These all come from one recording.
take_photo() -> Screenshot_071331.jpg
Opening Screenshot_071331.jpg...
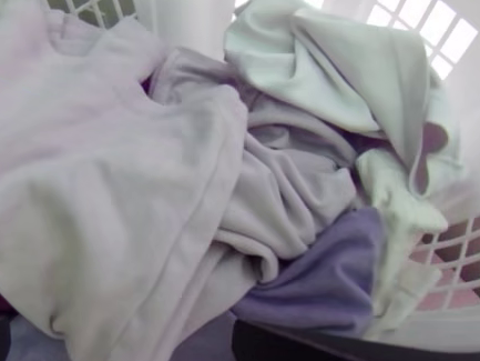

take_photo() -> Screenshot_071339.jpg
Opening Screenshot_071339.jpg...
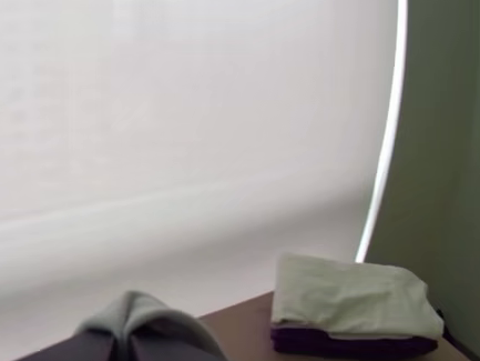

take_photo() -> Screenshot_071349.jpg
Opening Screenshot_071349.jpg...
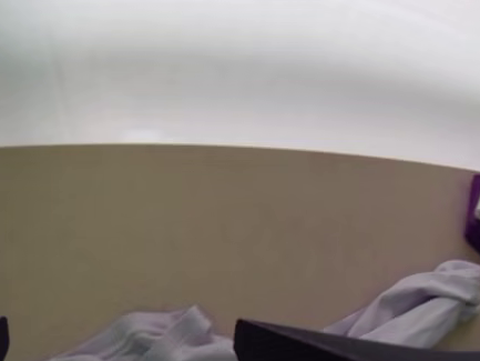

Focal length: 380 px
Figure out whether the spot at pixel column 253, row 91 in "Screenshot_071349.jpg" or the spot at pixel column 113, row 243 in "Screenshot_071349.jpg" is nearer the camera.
the spot at pixel column 113, row 243 in "Screenshot_071349.jpg"

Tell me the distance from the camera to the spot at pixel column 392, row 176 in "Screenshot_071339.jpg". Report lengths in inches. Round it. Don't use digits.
forty-four inches

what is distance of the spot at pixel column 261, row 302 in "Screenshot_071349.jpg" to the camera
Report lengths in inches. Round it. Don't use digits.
seventeen inches

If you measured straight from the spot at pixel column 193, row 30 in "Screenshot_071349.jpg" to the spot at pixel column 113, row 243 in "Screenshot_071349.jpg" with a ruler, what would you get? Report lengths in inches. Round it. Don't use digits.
eleven inches

